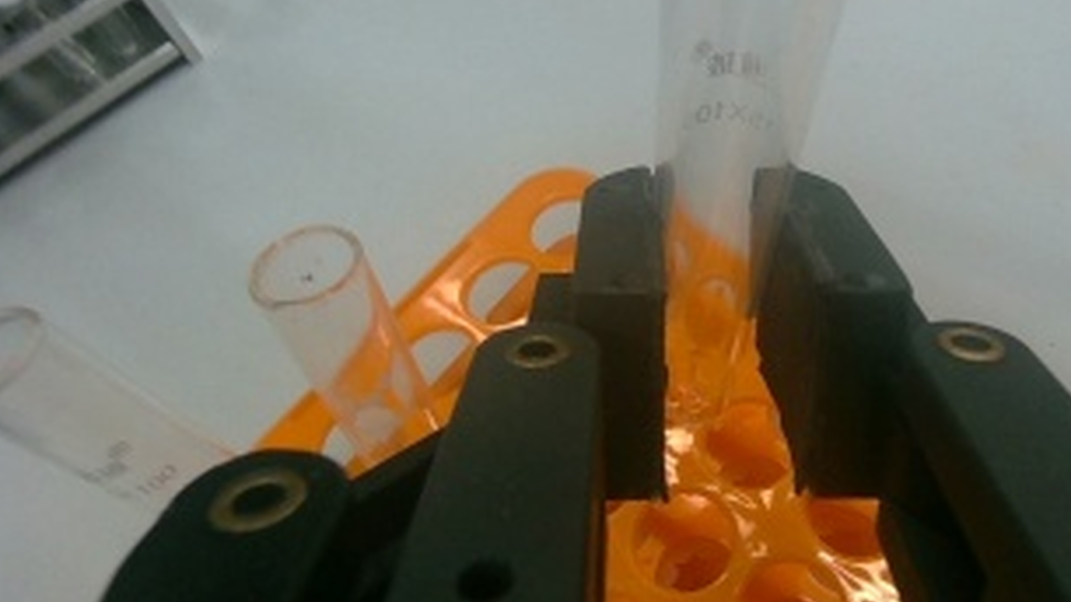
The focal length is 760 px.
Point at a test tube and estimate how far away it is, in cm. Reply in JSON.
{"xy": [316, 288], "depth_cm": 10.3}
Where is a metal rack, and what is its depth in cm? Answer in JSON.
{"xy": [43, 26], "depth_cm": 28.8}
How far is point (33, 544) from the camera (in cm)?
20.8
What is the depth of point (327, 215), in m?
0.267
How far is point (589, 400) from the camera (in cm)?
6.7
